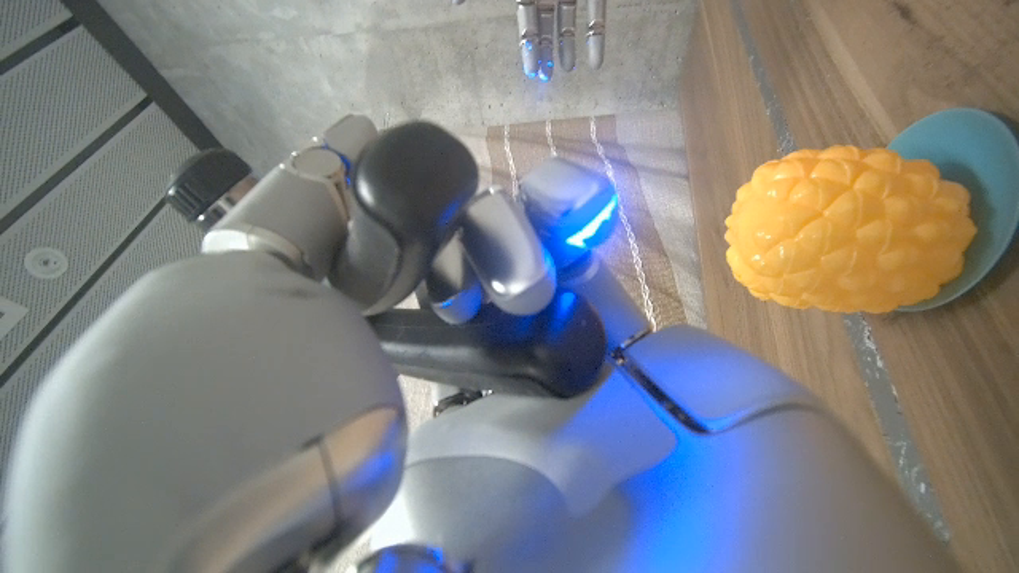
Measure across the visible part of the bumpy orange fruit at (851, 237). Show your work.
Actual size ≈ 7.8 cm
Opposite edges: (851, 147), (851, 311)
Size in the image = 311 - 147 = 164 px
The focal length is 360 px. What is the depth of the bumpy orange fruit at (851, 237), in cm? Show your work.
Depth = focal length × actual size / size in the image = 360 × 7.8 / 164 = 17.1 cm
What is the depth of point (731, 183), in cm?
48.4
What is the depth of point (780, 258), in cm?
18.7
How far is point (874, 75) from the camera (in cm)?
24.6
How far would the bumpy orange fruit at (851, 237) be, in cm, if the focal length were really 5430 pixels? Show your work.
Depth = focal length × actual size / size in the image = 5430 × 7.8 / 164 = 258.3 cm
